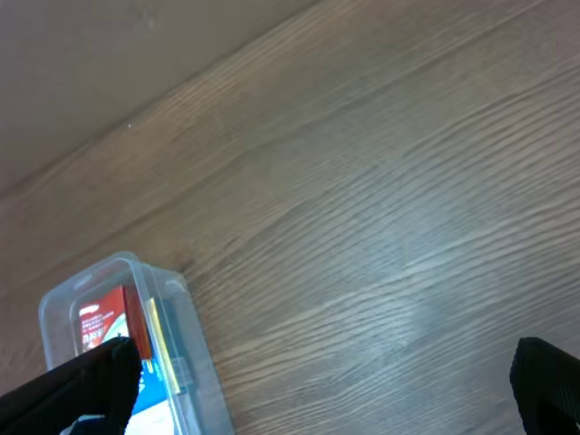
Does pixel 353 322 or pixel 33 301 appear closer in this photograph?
pixel 353 322

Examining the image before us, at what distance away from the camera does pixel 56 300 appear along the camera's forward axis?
17.82 inches

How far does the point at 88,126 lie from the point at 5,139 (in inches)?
4.29

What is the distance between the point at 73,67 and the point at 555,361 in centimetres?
59.7

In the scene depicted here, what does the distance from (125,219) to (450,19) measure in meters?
0.501

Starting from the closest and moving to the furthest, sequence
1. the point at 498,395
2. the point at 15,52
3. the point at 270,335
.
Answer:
the point at 498,395 → the point at 270,335 → the point at 15,52

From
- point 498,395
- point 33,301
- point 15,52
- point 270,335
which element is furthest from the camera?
point 33,301

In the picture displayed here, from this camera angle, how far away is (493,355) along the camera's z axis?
14.39 inches

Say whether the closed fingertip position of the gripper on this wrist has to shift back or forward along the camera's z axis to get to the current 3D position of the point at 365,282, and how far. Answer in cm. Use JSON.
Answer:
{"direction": "forward", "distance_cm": 33.2}

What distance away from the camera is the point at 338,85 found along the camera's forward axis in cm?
49.2

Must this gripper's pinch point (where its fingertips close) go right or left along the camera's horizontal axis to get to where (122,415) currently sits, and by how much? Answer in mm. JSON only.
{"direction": "left", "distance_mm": 45}

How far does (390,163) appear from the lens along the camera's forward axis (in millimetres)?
445

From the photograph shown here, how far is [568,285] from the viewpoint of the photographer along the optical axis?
35.4 cm

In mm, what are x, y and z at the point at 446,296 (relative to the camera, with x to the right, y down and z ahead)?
(162, 82, 393)

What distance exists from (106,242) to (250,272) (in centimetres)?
23.1

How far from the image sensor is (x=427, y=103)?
444 mm

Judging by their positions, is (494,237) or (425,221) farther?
(425,221)

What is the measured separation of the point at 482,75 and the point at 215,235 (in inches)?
14.66

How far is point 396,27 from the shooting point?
48.0 cm

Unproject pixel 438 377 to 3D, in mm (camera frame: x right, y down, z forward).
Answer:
(148, 160, 380)

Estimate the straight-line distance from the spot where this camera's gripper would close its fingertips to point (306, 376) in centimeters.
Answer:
36.3

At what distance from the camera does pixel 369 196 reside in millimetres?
446

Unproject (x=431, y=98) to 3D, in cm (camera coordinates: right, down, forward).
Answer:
(16.6, -13.9, 44.4)

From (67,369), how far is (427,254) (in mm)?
382

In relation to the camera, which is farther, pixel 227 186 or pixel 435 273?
pixel 227 186

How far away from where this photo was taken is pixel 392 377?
0.396m

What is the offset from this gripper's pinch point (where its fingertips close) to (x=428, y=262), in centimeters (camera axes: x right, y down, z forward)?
(14.0, 1.4, 31.2)
